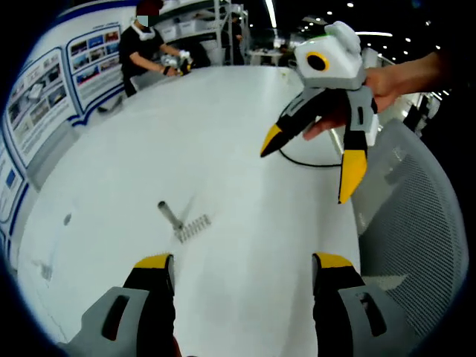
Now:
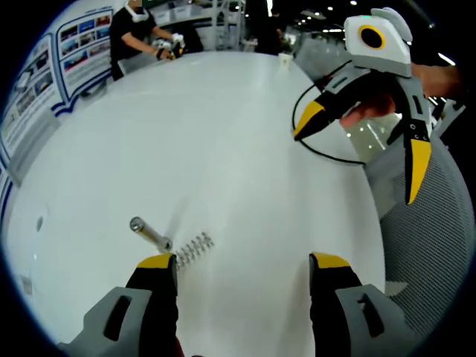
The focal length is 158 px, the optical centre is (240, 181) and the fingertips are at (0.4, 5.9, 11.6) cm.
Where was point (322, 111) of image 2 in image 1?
[280, 132]
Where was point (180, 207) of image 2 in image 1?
[190, 200]
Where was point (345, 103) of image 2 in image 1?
[302, 122]
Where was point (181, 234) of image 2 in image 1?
[190, 218]
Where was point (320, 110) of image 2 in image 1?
[278, 132]
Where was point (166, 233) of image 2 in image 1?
[179, 218]
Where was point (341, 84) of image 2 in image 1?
[297, 106]
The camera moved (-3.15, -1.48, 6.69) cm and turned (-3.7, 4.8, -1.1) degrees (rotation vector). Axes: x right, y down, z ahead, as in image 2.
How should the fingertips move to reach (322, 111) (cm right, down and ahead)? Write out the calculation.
Match in image 1: (280, 132)
Lens distortion: too large to triangulate
Estimated depth ≈ 13.1 cm
Right of the camera ≈ 8.1 cm
Down from the camera ≈ -7.1 cm
From the fingertips = (right, down, depth) − fingertips = (8.1, -7.1, 13.1) − (0.4, 5.9, 11.6) = (7.7, -13.0, 1.5) cm
Is that point where the fingertips would close? no
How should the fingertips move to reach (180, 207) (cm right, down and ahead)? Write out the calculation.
Match in image 1: (190, 200)
Lens distortion: small
Corrected for the turn = (190, 200) rotated by (3.7, -4.8, 1.1) degrees = (175, 189)
Disparity in y = 189 − 207 = -18 px
Pixels from centre = 189 − 181 = 8 px
Depth = (focal length × move down − pixels from centre × move ahead) / disparity = (158 × (-1.48) − 8 × 6.69) / (-18) = (-233.84 − 53.52) / (-18) = -287.36 / (-18) = 16.0 cm
Right of the camera ≈ -6.5 cm
Down from the camera ≈ 2.7 cm
From the fingertips = (right, down, depth) − fingertips = (-6.5, 2.7, 16.0) − (0.4, 5.9, 11.6) = (-6.9, -3.2, 4.4) cm
Is that point where the fingertips would close? no
